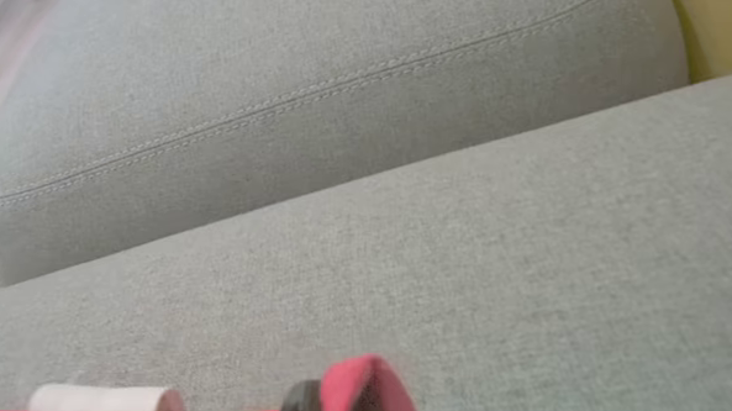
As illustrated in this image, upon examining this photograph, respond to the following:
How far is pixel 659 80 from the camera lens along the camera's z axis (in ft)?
1.416

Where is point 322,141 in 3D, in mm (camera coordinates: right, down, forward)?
(-30, -41, 425)

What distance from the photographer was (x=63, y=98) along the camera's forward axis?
0.490 meters

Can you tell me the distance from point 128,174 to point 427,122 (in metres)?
0.212

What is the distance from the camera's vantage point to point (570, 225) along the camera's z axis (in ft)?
0.689

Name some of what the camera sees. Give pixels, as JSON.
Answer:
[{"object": "small white roll", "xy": [105, 405]}]

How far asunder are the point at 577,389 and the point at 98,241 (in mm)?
393

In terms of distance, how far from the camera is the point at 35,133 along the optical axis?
477 millimetres

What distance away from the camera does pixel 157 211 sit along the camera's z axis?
0.444m

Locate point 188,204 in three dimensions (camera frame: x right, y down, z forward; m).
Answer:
(-0.128, -0.001, 0.441)

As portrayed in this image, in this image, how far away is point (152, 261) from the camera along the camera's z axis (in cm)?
27.9

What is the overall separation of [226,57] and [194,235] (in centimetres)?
19.7

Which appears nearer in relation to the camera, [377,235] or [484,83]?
[377,235]

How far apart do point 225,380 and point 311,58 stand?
28.3 centimetres

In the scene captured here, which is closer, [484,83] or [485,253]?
[485,253]

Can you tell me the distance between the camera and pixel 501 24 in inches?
16.30

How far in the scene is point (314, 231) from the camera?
254 millimetres

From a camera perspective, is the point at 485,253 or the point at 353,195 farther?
the point at 353,195
